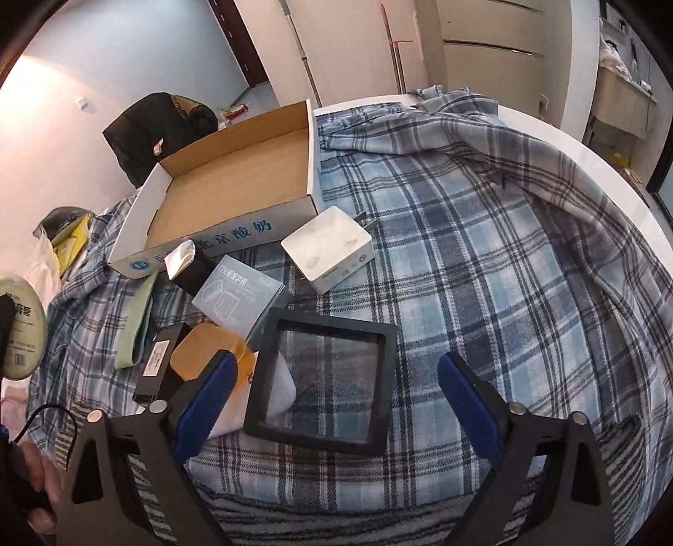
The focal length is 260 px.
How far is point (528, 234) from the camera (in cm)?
15.1
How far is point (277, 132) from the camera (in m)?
0.285
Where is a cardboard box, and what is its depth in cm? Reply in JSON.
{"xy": [244, 186], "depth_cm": 25.4}
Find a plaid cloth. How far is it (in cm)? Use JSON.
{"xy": [505, 260], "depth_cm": 14.8}
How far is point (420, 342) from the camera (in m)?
0.139
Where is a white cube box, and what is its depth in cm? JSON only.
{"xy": [330, 247], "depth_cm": 16.2}
